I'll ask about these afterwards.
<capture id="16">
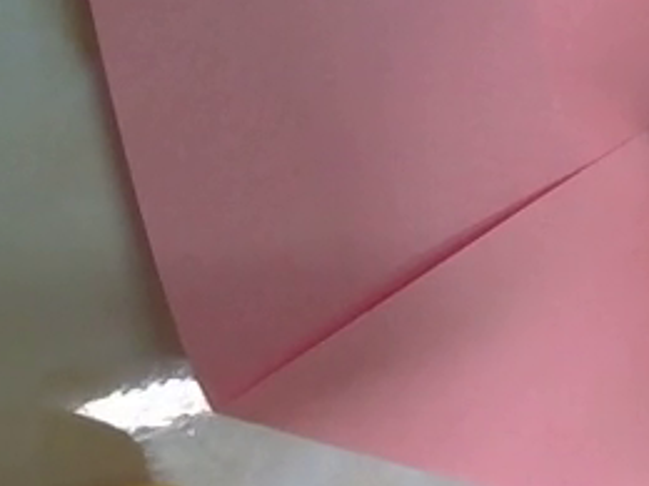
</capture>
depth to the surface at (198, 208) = 9.0 centimetres
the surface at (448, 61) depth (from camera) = 10.1 centimetres
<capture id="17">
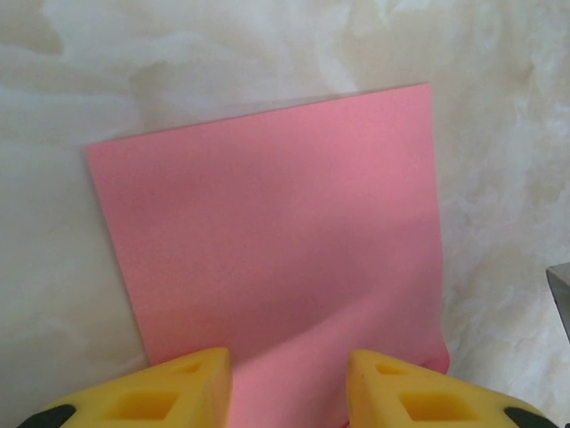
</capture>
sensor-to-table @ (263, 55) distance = 8.7 centimetres
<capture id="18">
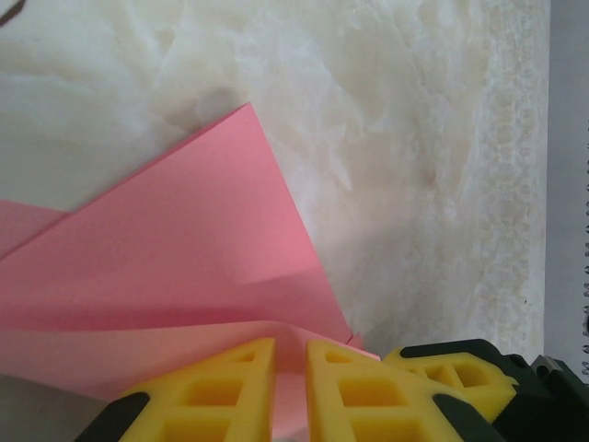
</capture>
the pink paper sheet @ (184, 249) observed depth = 8.7 centimetres
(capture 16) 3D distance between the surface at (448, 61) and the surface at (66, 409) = 5.0 centimetres
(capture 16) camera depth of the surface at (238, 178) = 9.1 centimetres
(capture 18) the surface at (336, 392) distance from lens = 6.4 centimetres
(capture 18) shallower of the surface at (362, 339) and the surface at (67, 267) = The surface at (67, 267)
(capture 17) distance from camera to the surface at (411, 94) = 11.3 centimetres
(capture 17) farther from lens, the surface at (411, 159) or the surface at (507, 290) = The surface at (507, 290)
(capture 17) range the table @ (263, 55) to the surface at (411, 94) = 4.9 centimetres
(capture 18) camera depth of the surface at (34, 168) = 6.7 centimetres
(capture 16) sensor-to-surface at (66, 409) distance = 9.0 centimetres
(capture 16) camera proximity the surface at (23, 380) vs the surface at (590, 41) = The surface at (23, 380)
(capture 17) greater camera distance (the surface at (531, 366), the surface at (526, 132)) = The surface at (531, 366)
